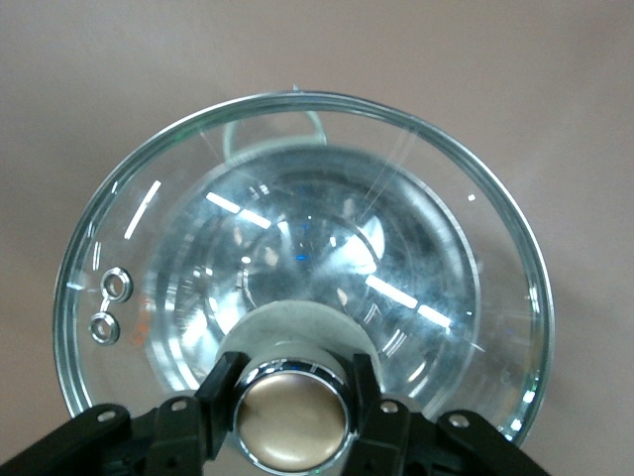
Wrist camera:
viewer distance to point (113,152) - 0.37 meters
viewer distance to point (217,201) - 0.23 meters
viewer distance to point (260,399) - 0.13 meters
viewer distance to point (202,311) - 0.23 meters
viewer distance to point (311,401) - 0.13 meters
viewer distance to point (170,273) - 0.22 meters
